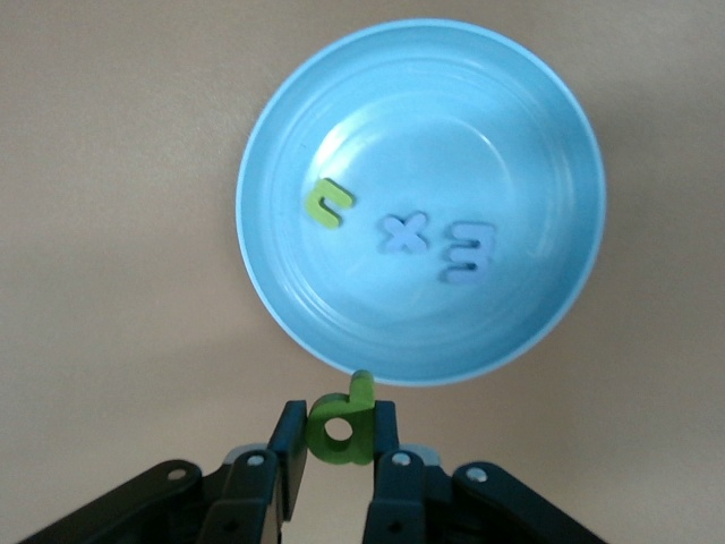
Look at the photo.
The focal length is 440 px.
At which pixel can you see a blue plate, and how far away, in inches?
=> column 419, row 198, 10.1 inches
How far back from the lens is the spot at column 241, row 434 (inches)?
=> 12.4 inches
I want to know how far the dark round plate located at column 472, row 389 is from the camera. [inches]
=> I don't see any dark round plate in this image.
